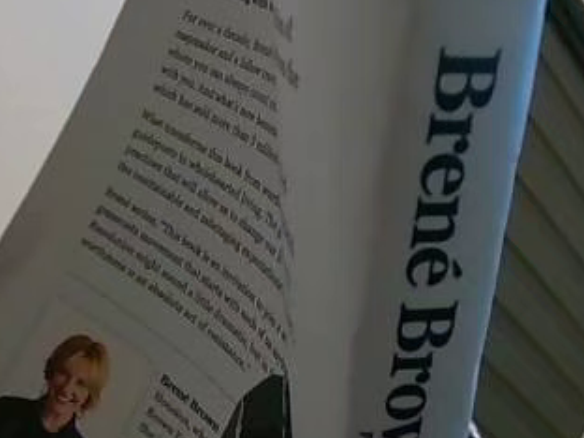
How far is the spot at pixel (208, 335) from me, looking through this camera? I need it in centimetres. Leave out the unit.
14.5
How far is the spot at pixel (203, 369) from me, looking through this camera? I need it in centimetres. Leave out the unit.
14.4
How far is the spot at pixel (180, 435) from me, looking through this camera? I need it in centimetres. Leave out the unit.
14.2
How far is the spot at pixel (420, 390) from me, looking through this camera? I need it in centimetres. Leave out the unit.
6.0
